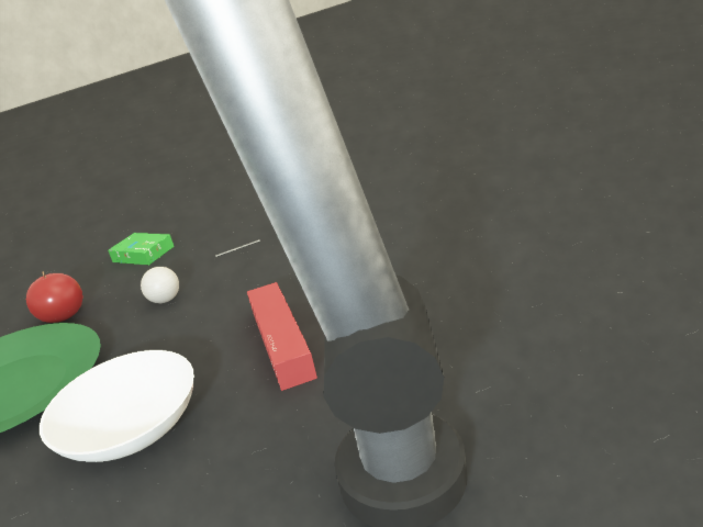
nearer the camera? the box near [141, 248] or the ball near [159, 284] ball
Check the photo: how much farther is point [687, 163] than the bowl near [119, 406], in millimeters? 341
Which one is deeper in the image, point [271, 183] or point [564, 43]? point [564, 43]
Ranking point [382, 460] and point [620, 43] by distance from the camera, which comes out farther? point [620, 43]
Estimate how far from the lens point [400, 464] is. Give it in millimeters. 500
